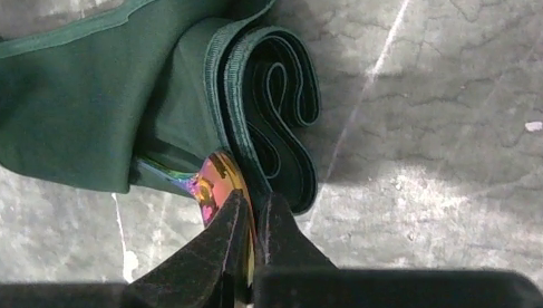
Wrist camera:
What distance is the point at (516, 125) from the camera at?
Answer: It's 135 millimetres away.
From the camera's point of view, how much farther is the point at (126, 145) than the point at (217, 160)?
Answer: Around 64 millimetres, I think.
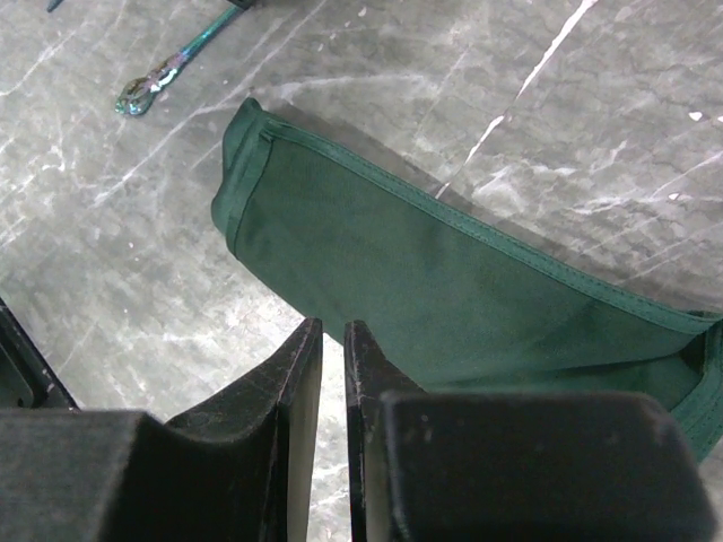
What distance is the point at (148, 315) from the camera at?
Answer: It's 321 millimetres away.
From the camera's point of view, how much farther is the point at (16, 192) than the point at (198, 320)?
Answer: Around 71 millimetres, I think.
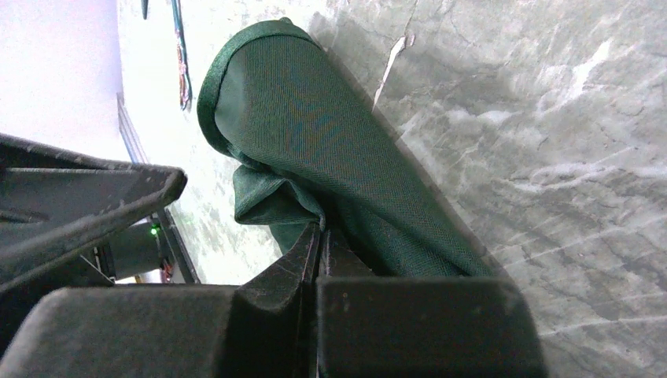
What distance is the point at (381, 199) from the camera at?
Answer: It's 106 millimetres away.
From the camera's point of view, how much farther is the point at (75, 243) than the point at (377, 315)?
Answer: Around 59 millimetres, I think.
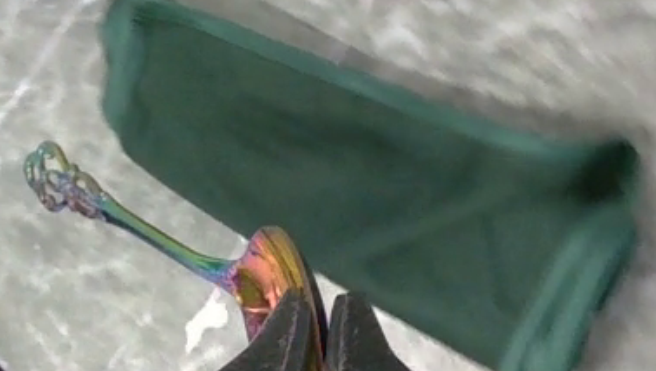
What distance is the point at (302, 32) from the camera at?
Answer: It's 343 millimetres away.
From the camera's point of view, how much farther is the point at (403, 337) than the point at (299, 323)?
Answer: Around 195 millimetres, I think.
